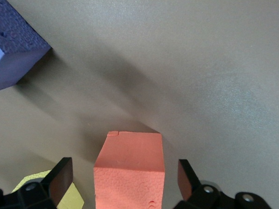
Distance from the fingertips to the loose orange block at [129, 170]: 0.7 in.
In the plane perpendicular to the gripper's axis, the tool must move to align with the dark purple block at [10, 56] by 3.2 in left and 3.8 in up.
